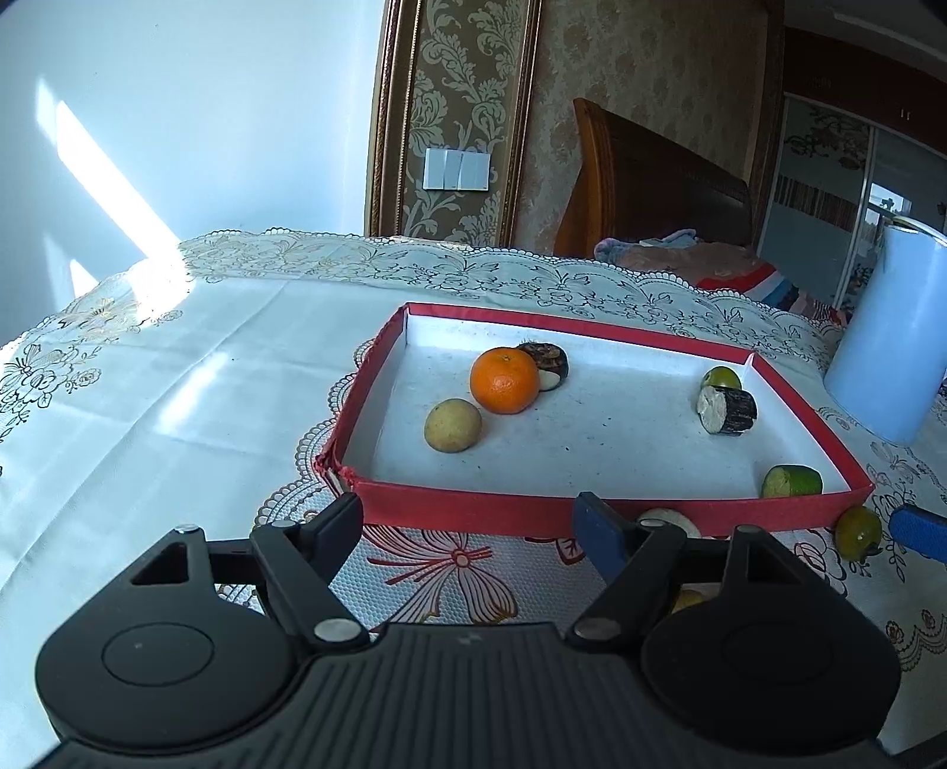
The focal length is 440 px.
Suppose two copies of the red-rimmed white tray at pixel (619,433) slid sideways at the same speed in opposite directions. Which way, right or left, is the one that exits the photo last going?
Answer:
left
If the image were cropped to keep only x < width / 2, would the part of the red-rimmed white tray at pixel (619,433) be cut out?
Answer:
yes
